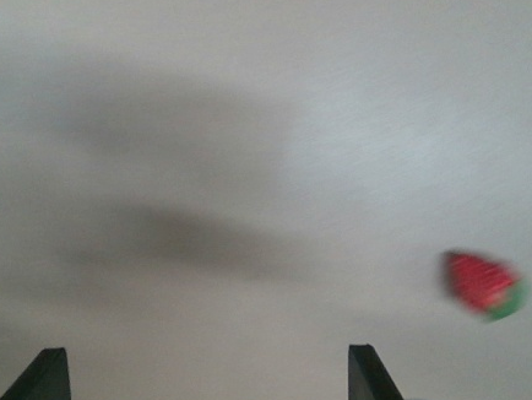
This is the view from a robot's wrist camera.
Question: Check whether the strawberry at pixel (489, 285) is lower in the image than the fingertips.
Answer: no

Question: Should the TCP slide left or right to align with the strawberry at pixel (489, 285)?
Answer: right

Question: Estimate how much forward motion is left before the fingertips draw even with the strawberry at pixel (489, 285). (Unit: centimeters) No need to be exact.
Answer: 9

